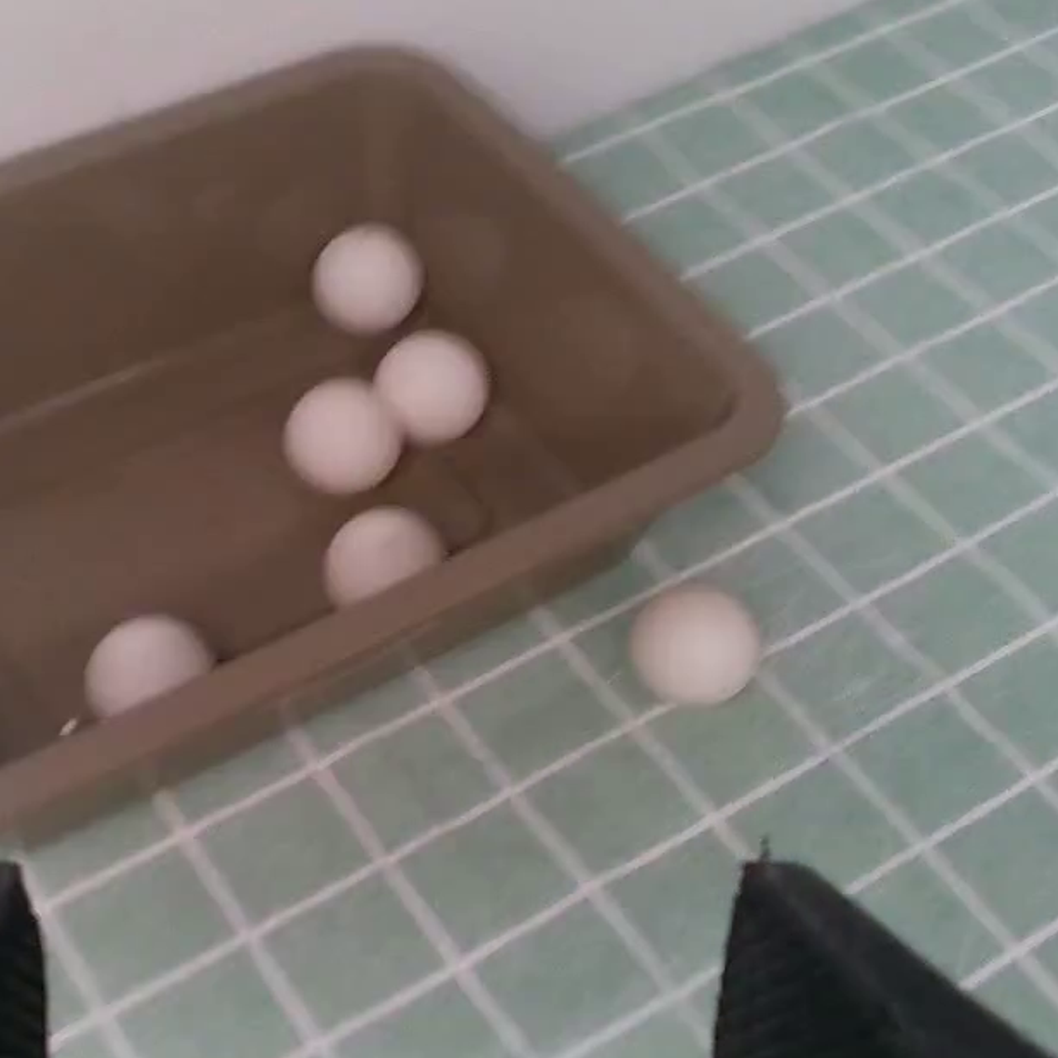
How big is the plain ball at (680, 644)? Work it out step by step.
True span ≈ 4.0 cm
Endpoints: (630, 644), (760, 644)
Span in pixels = 760 - 630 = 130 px
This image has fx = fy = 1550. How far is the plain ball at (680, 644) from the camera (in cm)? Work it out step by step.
Distance from the camera = focal length · true span / span in pixels = 1550 · 4.0 / 130 = 47.7 cm
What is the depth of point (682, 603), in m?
0.493
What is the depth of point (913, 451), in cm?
57.8
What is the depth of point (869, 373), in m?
0.601
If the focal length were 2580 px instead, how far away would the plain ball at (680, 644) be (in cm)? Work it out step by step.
Distance from the camera = focal length · true span / span in pixels = 2580 · 4.0 / 130 = 79.4 cm
